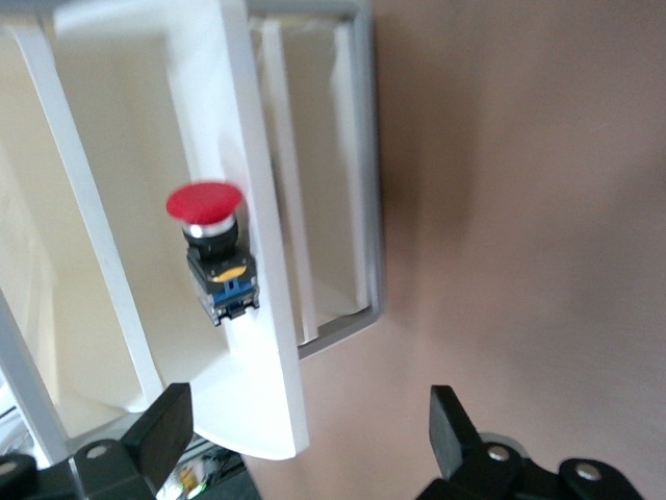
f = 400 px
measured fingertip distance to the red-capped button @ <202, 203>:
0.119 m
